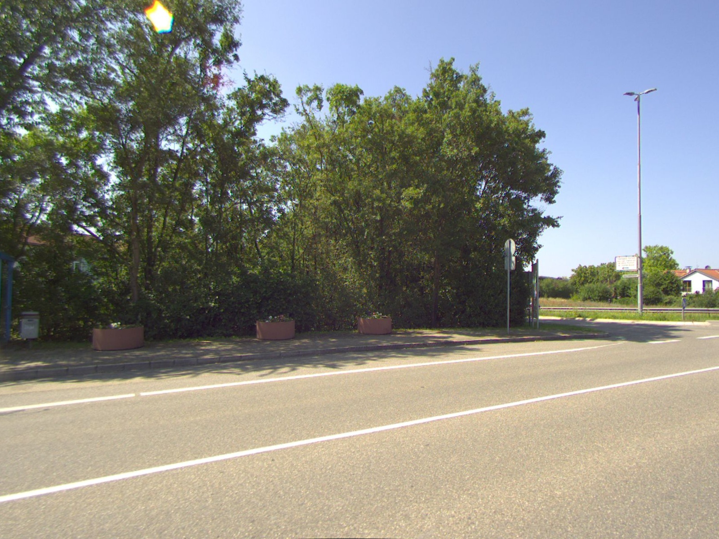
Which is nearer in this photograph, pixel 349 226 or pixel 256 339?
pixel 256 339

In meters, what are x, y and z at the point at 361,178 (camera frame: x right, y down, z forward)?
(0.09, -3.64, 18.31)

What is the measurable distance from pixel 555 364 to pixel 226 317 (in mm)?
9793

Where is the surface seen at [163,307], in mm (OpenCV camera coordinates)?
(-6253, 1154, 14029)

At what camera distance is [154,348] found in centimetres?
1085

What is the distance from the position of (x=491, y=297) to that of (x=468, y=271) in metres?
1.41

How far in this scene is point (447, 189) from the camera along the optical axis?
19.9m

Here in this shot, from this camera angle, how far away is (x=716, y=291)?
6955 centimetres

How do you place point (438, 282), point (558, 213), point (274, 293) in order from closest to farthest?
point (274, 293)
point (438, 282)
point (558, 213)

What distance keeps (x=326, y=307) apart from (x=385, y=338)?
187 inches

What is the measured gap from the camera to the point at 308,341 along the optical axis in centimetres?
1222

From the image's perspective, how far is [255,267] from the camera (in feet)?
53.7

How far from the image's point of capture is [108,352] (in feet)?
32.9

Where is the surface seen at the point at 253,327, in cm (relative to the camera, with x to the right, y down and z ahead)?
(-366, 192, 1518)

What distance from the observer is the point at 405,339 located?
42.7ft

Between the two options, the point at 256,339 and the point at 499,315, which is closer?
the point at 256,339

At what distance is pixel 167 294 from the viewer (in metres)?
14.1

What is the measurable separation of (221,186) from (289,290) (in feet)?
13.3

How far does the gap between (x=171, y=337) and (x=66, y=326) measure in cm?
422

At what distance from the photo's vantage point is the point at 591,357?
32.2ft

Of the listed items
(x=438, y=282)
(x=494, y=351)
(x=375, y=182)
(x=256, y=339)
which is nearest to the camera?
(x=494, y=351)

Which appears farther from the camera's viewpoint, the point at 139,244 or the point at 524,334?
the point at 524,334

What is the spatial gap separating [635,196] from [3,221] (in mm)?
30387
